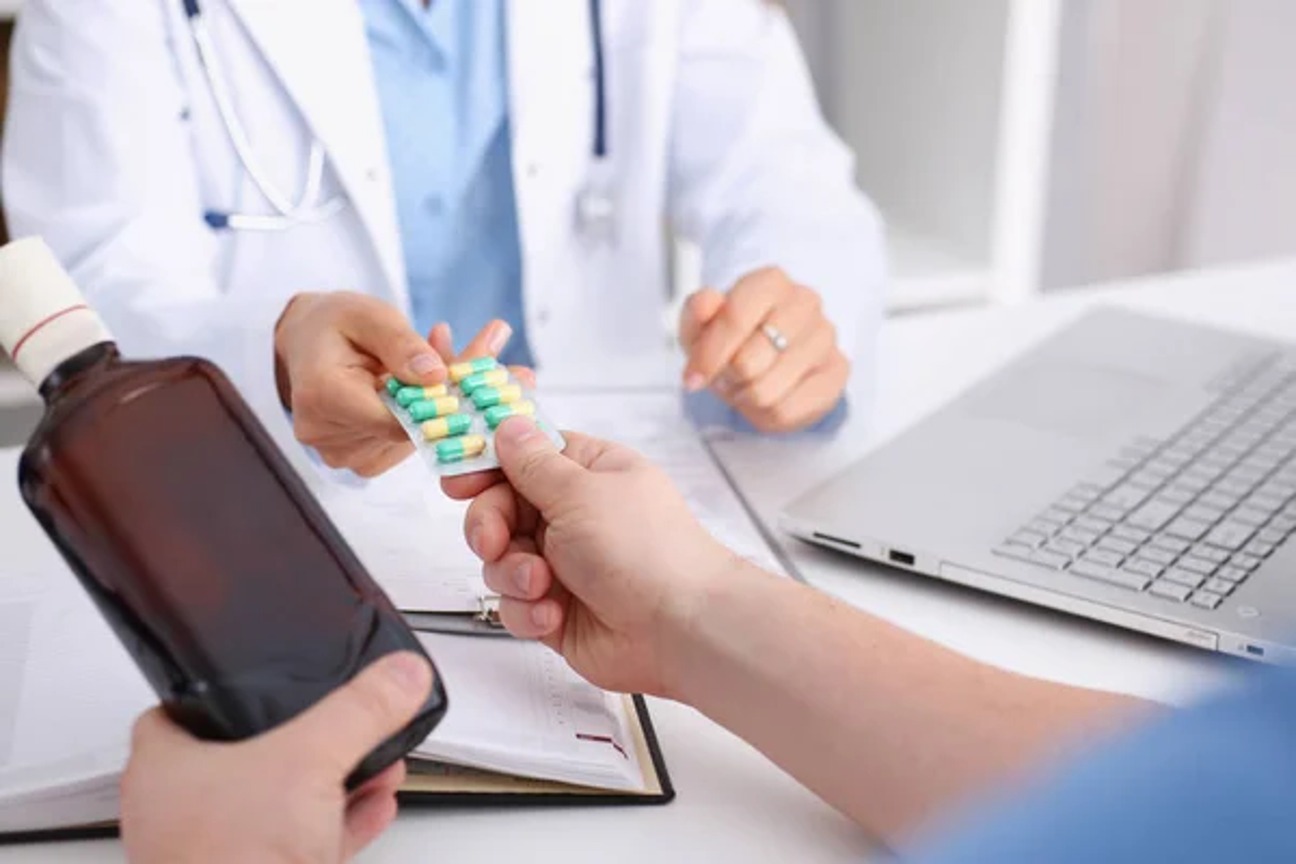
1. From this vantage point, how far off is the clipboard clip at x=461, y=621 in m?
1.16 m
2. what is distance between the blister pack of pills at x=463, y=415 and the surface at x=63, y=44
(Unit: m)
0.59 m
3. Range to the blister pack of pills at x=463, y=415 in m?
1.14 m
4. Please verify whether the lens is less than 0.7 m from the surface at x=35, y=100.
no
5. distance the clipboard clip at x=461, y=621 and the surface at x=1215, y=402
(Unit: m)
0.58 m
